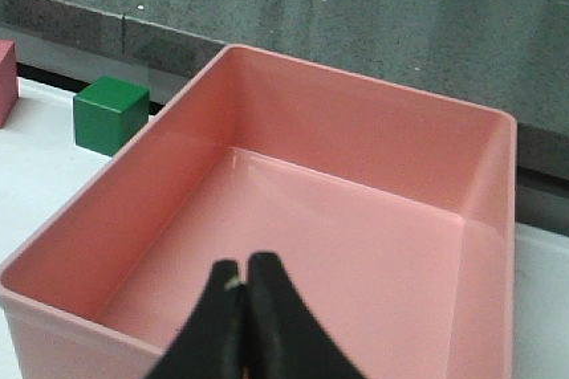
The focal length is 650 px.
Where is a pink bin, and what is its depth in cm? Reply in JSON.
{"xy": [376, 183], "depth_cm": 56.4}
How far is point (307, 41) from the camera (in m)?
0.599
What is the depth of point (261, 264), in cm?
10.9
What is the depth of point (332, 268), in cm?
47.9
